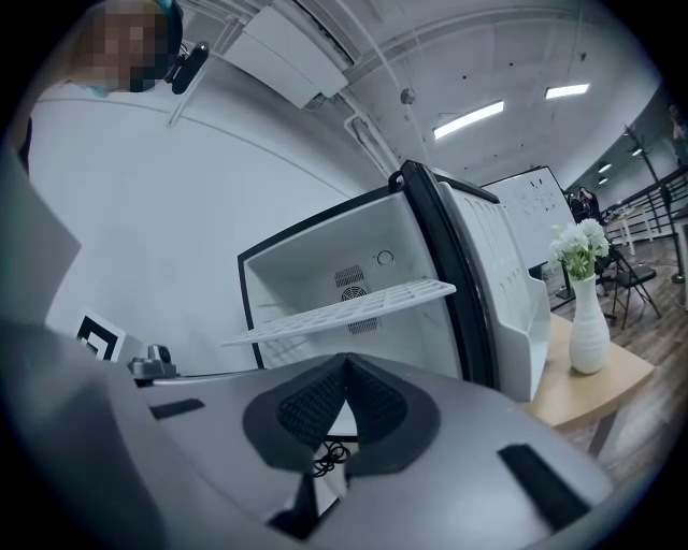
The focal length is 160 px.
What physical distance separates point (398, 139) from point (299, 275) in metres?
3.335

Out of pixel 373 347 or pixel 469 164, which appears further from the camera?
pixel 469 164

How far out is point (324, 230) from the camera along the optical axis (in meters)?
0.302

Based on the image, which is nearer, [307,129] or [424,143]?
[307,129]

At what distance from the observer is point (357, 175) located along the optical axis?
237.1 cm

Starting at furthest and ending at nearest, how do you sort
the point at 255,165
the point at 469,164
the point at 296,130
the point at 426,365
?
the point at 469,164 > the point at 296,130 > the point at 255,165 > the point at 426,365

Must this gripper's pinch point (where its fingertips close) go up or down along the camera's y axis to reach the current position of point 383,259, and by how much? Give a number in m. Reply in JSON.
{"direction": "up", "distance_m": 0.092}

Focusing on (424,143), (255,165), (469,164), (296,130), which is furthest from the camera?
(469,164)

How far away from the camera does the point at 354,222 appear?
302 mm

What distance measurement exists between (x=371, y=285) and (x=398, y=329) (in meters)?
0.130

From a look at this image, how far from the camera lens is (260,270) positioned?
36.7cm

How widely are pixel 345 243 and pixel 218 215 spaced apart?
1.897 feet

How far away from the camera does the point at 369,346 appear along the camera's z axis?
15.72 inches

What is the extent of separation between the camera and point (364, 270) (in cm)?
41.6

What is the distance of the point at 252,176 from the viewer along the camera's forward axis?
727mm

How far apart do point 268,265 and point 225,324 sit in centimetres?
30.2

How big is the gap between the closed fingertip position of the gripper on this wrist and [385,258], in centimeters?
32.6

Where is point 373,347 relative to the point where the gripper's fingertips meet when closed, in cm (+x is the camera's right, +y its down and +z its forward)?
(7.3, 13.7, 28.9)

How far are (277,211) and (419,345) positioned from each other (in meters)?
0.905

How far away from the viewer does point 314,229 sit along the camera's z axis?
290 millimetres

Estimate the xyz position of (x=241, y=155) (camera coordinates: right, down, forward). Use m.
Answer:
(-0.606, -0.679, 0.691)

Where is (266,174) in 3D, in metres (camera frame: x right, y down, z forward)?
(-0.495, -0.605, 0.820)

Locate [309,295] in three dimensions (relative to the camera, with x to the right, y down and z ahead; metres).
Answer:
(-0.114, 0.062, 0.458)

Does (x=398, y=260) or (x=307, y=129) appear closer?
(x=398, y=260)

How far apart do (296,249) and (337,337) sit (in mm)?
258

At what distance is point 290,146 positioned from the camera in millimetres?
1149

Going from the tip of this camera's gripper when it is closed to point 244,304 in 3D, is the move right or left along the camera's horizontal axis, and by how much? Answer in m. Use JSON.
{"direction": "left", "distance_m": 0.230}
